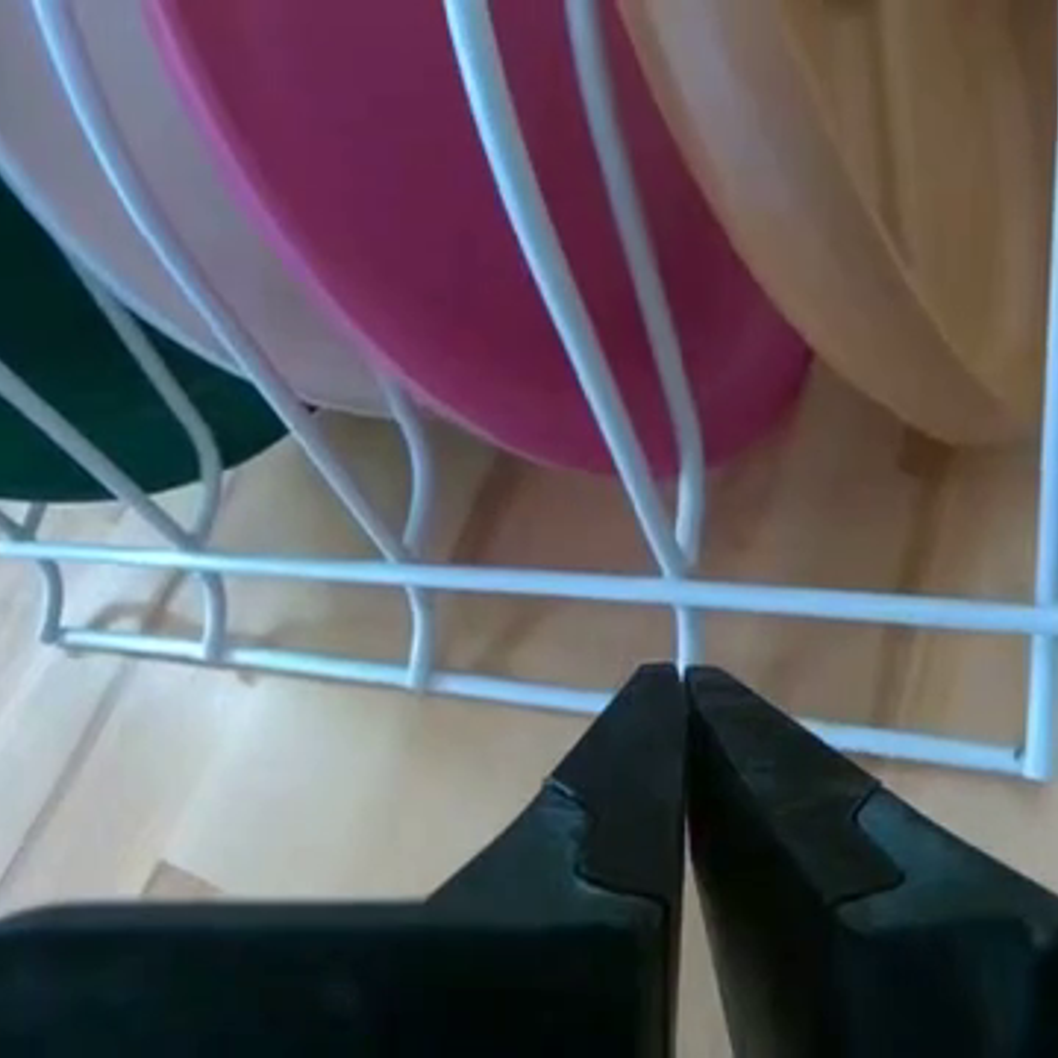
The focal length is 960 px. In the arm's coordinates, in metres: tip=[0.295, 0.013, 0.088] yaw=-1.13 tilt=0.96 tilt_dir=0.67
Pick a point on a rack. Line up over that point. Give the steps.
Rack: at (421, 677)
Where the gripper would land: (804, 892)
Error right in the picture ≈ -0.089 m
Error up in the picture ≈ 0.059 m
Picture right, in the arm's axes = (cos(yaw), sin(yaw)) = (cos(-1.13), sin(-1.13)) = (0.427, -0.904)
Picture up, in the arm's axes = (-sin(yaw), cos(yaw)) = (0.904, 0.427)
Move = error right · picture right + error up · picture up = -0.089 · (0.427, -0.904) + 0.059 · (0.904, 0.427) = (0.015, 0.106) m
New position = tip + move = (0.295, 0.013) + (0.015, 0.106) = (0.310, 0.119) m
Distance to move = √(0.015² + 0.106²) = 0.107 m
Lined up to begin with (within 0.02 m)? 0.107 ≥ 0.02, so no
